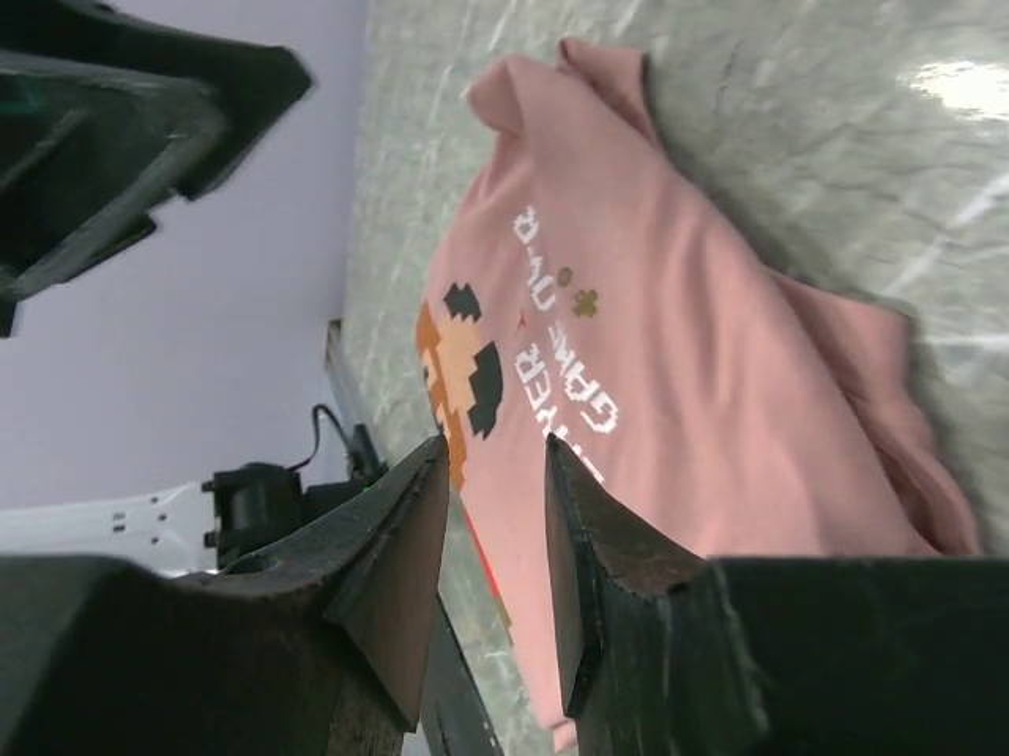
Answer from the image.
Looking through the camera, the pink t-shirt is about 21.7 cm away.
